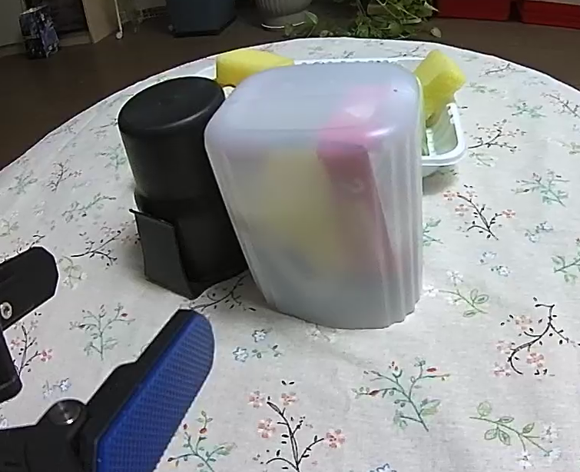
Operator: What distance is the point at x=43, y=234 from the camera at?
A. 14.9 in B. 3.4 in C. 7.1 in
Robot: A
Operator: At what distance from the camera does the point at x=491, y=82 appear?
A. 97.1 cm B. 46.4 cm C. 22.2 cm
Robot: B
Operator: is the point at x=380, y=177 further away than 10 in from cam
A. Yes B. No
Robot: B
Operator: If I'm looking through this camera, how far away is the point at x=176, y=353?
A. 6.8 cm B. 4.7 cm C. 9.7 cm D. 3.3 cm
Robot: C
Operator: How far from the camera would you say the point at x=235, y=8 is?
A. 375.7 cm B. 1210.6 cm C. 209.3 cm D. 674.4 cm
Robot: C
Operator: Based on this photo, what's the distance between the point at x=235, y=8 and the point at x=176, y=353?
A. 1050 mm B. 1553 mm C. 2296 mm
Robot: C
